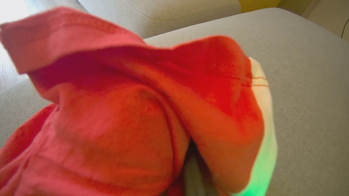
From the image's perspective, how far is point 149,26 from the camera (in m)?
0.434

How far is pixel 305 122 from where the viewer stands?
216mm

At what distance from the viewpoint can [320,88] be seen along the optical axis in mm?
273

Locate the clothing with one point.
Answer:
(130, 117)

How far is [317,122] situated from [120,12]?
2.213 feet

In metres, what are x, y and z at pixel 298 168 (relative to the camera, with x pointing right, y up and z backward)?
(0.165, -0.094, -0.170)

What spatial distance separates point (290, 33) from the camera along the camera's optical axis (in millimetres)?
421

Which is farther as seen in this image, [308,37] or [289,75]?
[308,37]

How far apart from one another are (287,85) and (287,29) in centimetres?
31.1

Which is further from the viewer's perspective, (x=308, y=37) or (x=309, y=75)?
(x=308, y=37)

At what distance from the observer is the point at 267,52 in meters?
0.334

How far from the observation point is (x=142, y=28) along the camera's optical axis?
452 mm

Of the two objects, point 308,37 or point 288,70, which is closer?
point 288,70

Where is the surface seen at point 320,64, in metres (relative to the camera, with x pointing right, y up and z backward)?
(0.378, 0.086, -0.330)

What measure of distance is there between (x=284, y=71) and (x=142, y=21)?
16.88 inches

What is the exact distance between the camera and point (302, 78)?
285mm

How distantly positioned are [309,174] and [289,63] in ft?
0.842

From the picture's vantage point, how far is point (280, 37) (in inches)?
15.64
